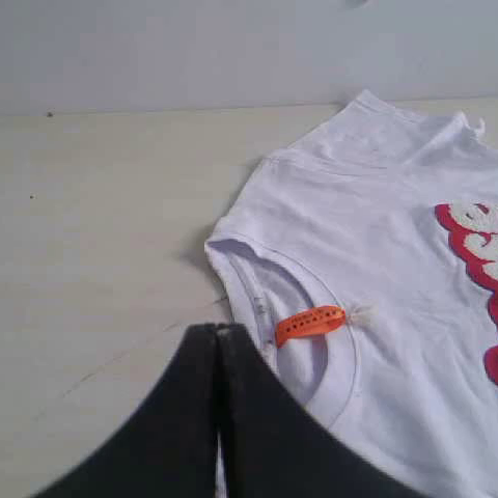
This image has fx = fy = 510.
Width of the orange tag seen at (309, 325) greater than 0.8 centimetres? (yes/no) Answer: yes
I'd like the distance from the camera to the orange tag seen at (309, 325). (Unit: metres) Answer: 0.348 metres
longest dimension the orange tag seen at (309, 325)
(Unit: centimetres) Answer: 5.1 centimetres
